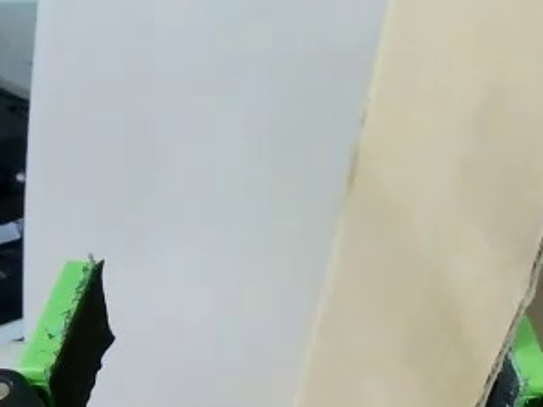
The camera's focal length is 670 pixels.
Comparing how far the surface at [488, 195] and the surface at [46, 193] are from the camera, the nearer is the surface at [488, 195].
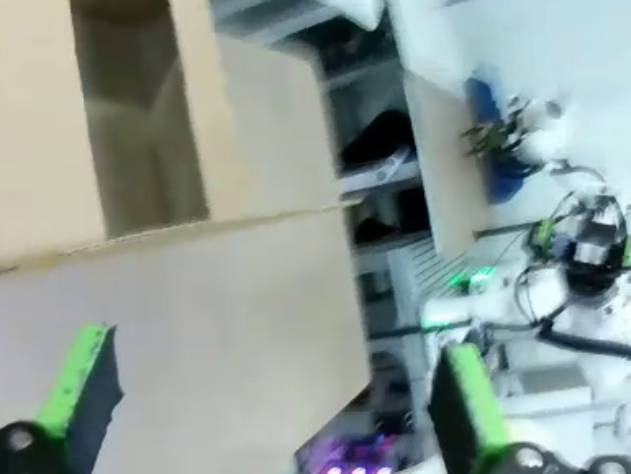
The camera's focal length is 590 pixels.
Comparing how far the surface at [385, 460] and the surface at [128, 291] are from the camera, the nearer is the surface at [128, 291].
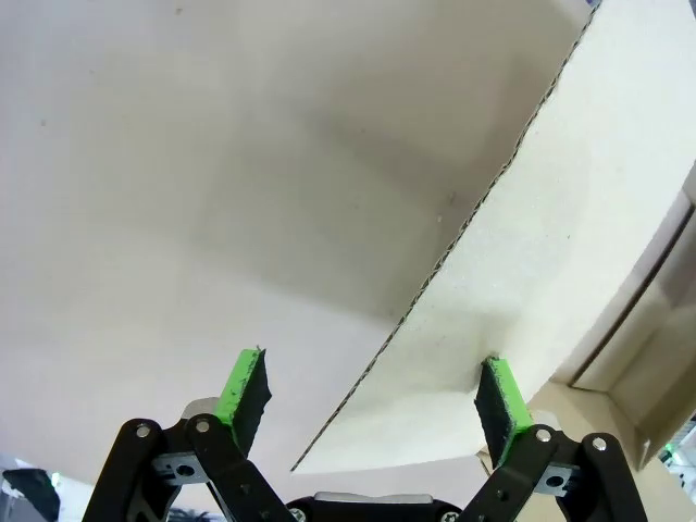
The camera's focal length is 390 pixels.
Comparing how far the surface at [340, 280] and the surface at [164, 143] are from the camera, the nearer is the surface at [164, 143].
